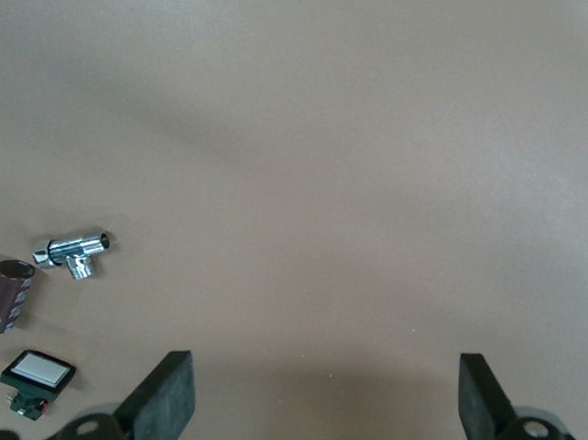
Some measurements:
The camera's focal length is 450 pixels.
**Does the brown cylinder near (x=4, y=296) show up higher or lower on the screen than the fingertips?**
The brown cylinder near (x=4, y=296) is higher in the image.

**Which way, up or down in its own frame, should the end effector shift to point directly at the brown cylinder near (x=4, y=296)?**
Move the gripper down.

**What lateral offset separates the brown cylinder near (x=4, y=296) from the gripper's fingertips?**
Best guess: 29.8cm to the left.

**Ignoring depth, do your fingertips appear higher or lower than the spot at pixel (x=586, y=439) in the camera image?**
In the camera image, the fingertips appear higher than the spot at pixel (x=586, y=439).

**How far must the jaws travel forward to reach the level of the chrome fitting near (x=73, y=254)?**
22.9cm from the fingertips.

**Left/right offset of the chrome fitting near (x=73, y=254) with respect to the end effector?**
Estimate: 23.6cm to the left.

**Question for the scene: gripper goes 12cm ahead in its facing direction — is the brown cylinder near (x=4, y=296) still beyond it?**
Yes

